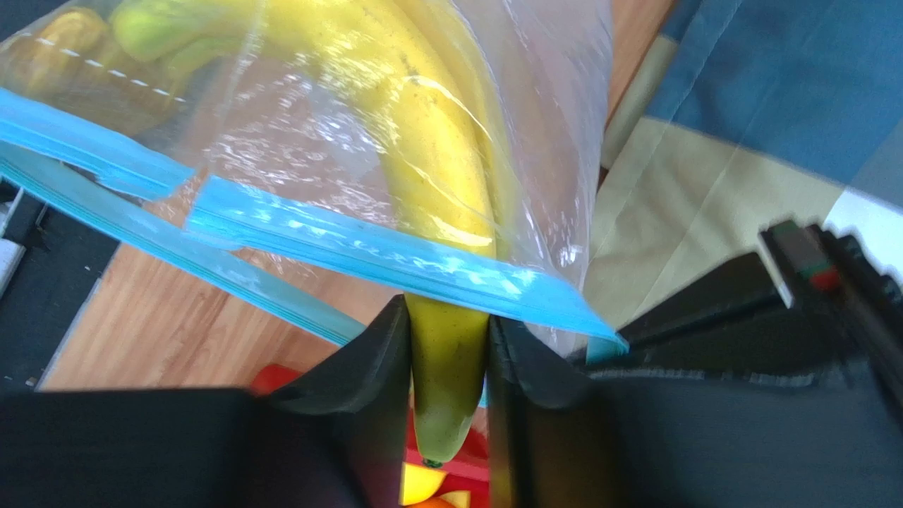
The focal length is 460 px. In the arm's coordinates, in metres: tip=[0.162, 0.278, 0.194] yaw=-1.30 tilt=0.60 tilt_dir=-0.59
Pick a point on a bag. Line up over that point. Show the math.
Bag: at (396, 196)
Going straight down, the gripper lands at: (317, 160)
Error right in the image: about -0.018 m (as if seen from straight overhead; perspective puts the point's pixel right of the landing spot)
Error up in the image: about 0.046 m (as if seen from straight overhead; perspective puts the point's pixel below the landing spot)
Image right, in the arm's axes = (cos(yaw), sin(yaw)) = (cos(-1.30), sin(-1.30)) = (0.267, -0.964)
Image up, in the arm's axes = (-sin(yaw), cos(yaw)) = (0.964, 0.267)
Move = error right * image right + error up * image up = -0.018 * (0.267, -0.964) + 0.046 * (0.964, 0.267) = (0.040, 0.030) m
Goal = tip + move = (0.162, 0.278) + (0.040, 0.030) = (0.202, 0.308) m
Length of the move = sqrt(0.040^2 + 0.030^2) = 0.050 m
Lined up to begin with (within 0.02 m)? 0.050 >= 0.02, so no
